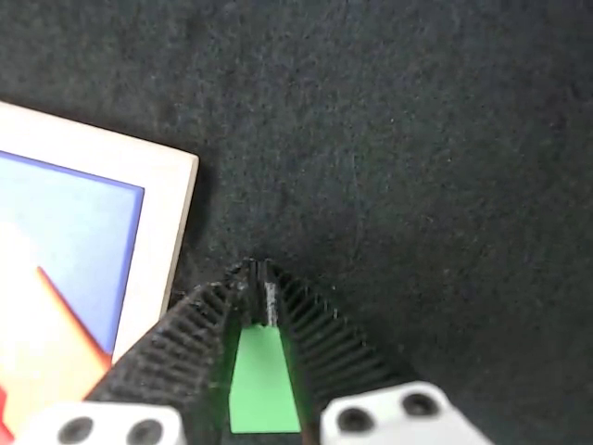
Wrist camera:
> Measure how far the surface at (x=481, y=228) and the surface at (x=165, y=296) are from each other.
9 cm.
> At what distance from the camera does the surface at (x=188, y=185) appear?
11 cm.
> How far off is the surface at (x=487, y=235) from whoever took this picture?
12 cm.
